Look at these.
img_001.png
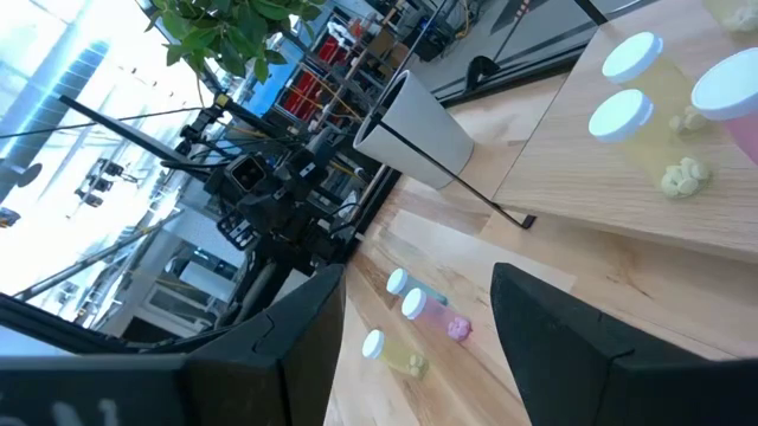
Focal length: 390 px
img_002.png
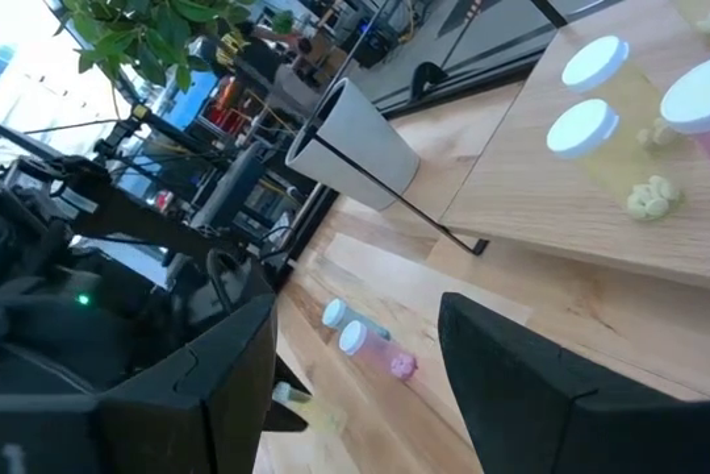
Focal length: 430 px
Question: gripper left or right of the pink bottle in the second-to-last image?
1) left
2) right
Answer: 1

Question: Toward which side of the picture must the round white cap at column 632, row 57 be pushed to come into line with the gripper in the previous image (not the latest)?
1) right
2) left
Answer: 2

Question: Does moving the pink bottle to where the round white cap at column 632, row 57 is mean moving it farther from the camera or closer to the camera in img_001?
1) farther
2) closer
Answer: 2

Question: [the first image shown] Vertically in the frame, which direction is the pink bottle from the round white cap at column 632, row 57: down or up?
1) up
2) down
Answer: 2

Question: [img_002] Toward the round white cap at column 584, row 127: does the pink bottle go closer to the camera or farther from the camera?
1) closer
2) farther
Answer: 1

